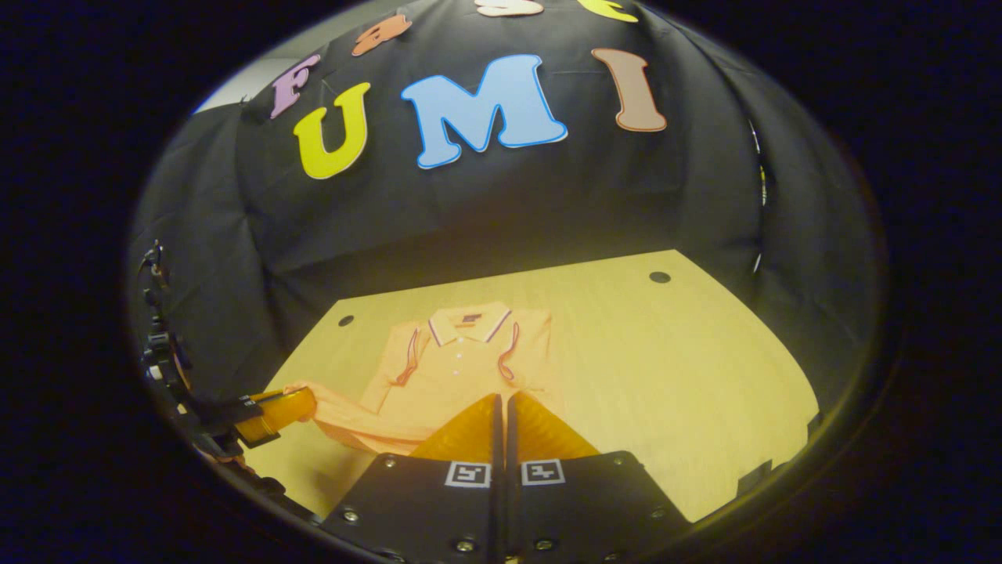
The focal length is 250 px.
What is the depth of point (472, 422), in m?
0.11
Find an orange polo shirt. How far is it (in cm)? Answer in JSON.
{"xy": [464, 355], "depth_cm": 42.2}
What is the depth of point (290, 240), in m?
0.59
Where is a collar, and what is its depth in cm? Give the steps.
Location: (491, 312)
Edges: (431, 329), (504, 320)
Size in the image = sqrt((504 - 431)**2 + (329 - 320)**2) = 74 px
Physical size ~ 15.3 cm
Distance = focal length * physical size / size in the image = 250 * 15.3 / 74 = 51.7 cm
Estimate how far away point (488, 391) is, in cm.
34.4
